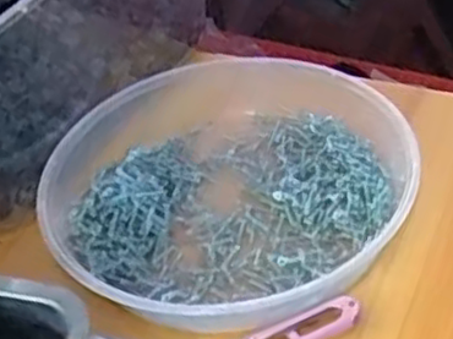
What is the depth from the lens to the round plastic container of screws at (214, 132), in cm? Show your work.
Opposite edges: (36, 190), (418, 188)
Actual size across the view ~ 24.1 cm
Apparent size = sqrt((418 - 36)**2 + (190 - 188)**2) = 382 px
Focal length ~ 810 px
Depth = focal length * actual size / apparent size = 810 * 24.1 / 382 = 51.1 cm
